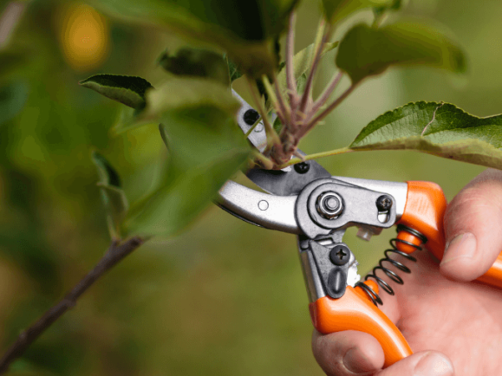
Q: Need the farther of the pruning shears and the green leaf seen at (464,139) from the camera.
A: The pruning shears
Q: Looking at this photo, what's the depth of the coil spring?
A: 27.5 centimeters
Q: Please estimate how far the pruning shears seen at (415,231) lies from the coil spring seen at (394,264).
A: 2.1 centimeters
